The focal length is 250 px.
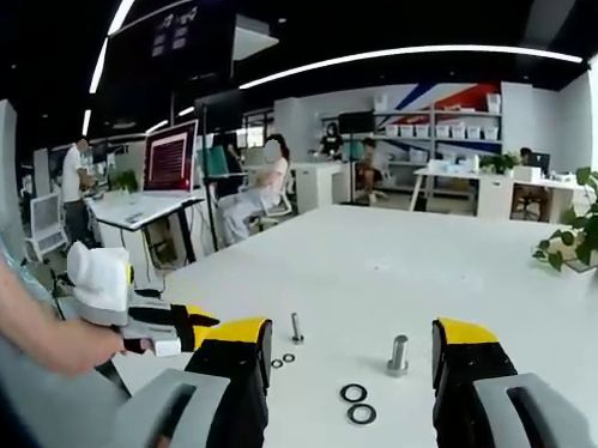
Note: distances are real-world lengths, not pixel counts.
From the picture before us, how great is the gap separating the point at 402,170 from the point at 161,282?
4.819 m

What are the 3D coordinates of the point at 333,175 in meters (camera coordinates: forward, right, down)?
(4.271, 0.593, -0.840)

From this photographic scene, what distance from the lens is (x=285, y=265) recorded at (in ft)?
2.110

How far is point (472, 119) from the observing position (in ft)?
11.969

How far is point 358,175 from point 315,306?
14.190 feet

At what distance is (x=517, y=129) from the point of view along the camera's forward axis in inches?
122.15

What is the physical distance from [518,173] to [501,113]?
1.959m

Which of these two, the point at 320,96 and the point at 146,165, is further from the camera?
the point at 320,96

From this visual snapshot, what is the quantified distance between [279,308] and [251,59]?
15.318 ft

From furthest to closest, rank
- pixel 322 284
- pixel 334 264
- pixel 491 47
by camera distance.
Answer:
pixel 491 47 → pixel 334 264 → pixel 322 284

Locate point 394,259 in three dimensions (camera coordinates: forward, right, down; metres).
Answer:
(0.618, 0.247, 0.094)

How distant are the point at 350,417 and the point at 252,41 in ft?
12.517

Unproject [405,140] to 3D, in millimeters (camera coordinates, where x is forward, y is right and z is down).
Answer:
(4489, 2085, -1663)

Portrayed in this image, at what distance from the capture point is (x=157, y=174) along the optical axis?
2.954 ft

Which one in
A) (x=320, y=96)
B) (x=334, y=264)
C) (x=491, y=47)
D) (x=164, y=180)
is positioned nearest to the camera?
(x=334, y=264)

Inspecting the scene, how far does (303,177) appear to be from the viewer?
3.990 m

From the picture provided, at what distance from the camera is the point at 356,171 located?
14.729ft

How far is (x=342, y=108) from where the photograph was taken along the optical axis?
16.615ft

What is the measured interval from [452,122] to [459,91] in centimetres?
69.2

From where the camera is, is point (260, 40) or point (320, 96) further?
point (320, 96)

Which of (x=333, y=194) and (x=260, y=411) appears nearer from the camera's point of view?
(x=260, y=411)

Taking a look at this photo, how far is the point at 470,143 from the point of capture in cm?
378.0

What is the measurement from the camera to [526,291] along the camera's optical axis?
0.359m
